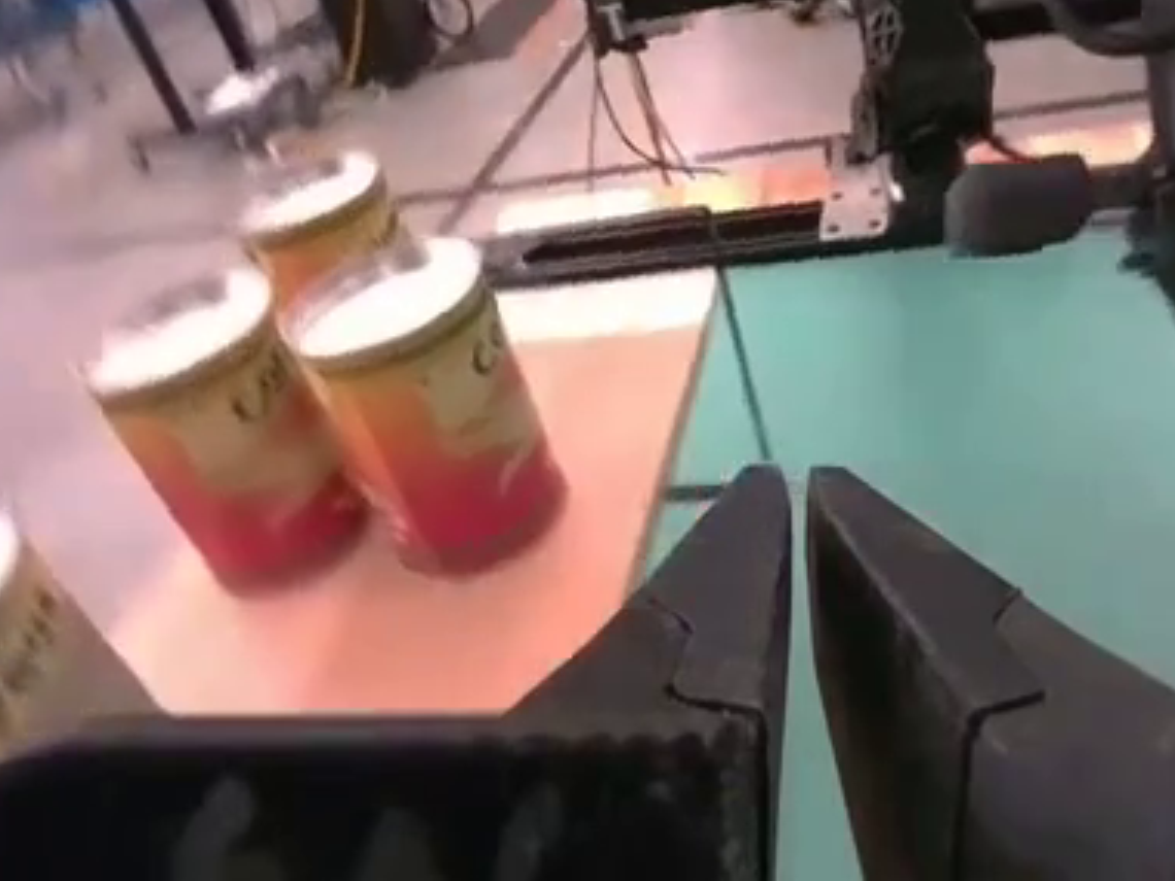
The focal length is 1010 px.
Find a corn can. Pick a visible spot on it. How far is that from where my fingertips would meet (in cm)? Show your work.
Where the fingertips would meet: pixel (797, 509), depth ≈ 11.0 cm
Corn can: pixel (320, 217), depth ≈ 40.3 cm
Forward = object depth − fingertip depth = 40.3 − 11.0 = 29.3 cm
Right of the fingertips ≈ -16.5 cm
Down from the fingertips ≈ -6.6 cm
Distance = √(forward² + right² + down²) = √(29.3² + (-16.5)² + (-6.6)²) = 34.3 cm
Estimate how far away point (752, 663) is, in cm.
6.4
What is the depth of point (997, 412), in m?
0.58
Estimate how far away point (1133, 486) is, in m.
0.51
